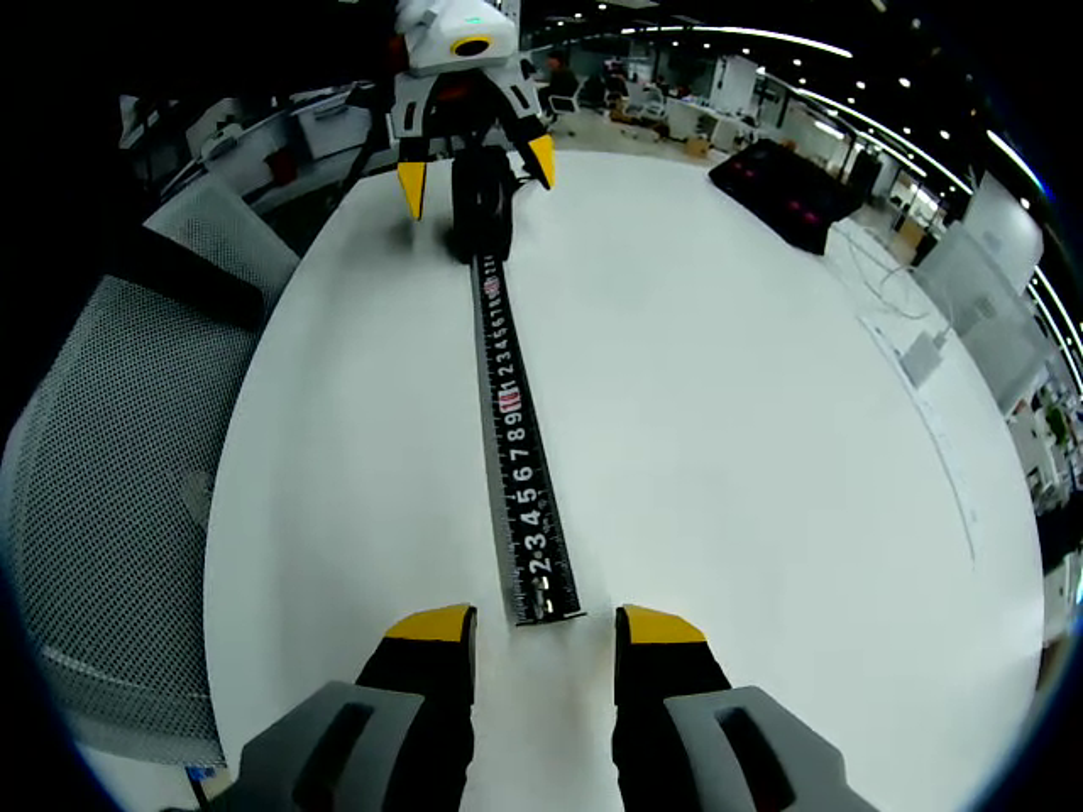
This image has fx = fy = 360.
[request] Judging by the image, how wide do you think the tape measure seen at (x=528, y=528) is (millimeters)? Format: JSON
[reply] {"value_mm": 26}
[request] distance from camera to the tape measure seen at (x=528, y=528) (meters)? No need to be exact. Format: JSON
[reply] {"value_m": 0.14}
